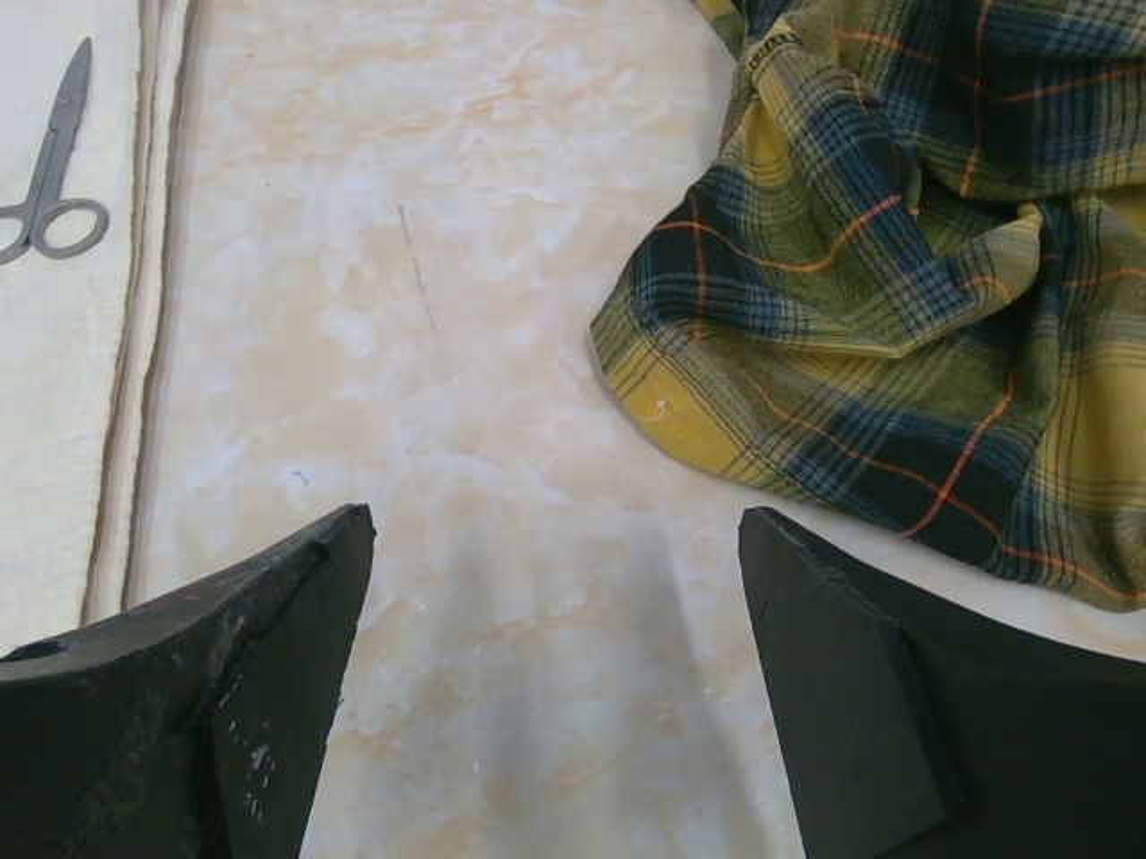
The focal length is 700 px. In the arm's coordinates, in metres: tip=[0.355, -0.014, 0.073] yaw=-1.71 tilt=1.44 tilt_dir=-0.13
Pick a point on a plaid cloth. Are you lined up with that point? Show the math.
Plaid cloth: at (881, 323)
Going straight down, the gripper lands at: (559, 616)
Gap right in the picture ≈ 0.099 m
Gap up in the picture ≈ 0.082 m
Picture right, in the arm's axes = (cos(yaw), sin(yaw)) = (cos(-1.71), sin(-1.71)) = (-0.139, -0.990)
Picture up, in the arm's axes = (-sin(yaw), cos(yaw)) = (0.990, -0.139)
Move = gap right × picture right + gap up × picture up = 0.099 × (-0.139, -0.990) + 0.082 × (0.990, -0.139) = (0.067, -0.109) m
Goal = tip + move = (0.355, -0.014) + (0.067, -0.109) = (0.422, -0.123) m
Length of the move = √(0.067² + (-0.109)²) = 0.128 m
Lined up (within 0.02 m)? 0.128 ≥ 0.02, so no
